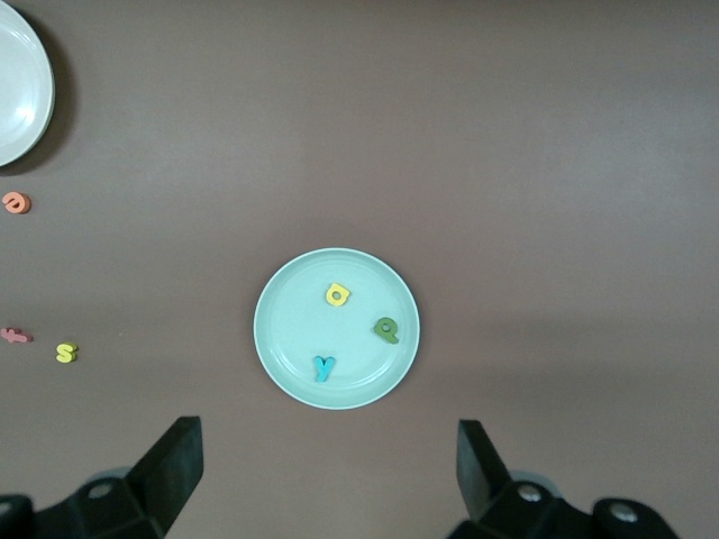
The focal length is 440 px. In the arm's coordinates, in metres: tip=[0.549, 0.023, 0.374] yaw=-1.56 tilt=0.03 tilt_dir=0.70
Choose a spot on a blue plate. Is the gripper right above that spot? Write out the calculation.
Blue plate: pixel (335, 314)
Going straight down, the gripper lands at: (356, 292)
Offset right in the picture ≈ -0.027 m
Offset up in the picture ≈ -0.028 m
Picture right, in the arm's axes = (cos(yaw), sin(yaw)) = (cos(-1.56), sin(-1.56)) = (0.011, -1.000)
Picture up, in the arm's axes = (-sin(yaw), cos(yaw)) = (1.000, 0.011)
Move = offset right × picture right + offset up × picture up = -0.027 × (0.011, -1.000) + (-0.028) × (1.000, 0.011) = (-0.028, 0.027) m
New position = tip + move = (0.549, 0.023) + (-0.028, 0.027) = (0.521, 0.050) m
Distance to move = √((-0.028)² + 0.027²) = 0.039 m
Lined up (within 0.02 m)? 0.039 ≥ 0.02, so no
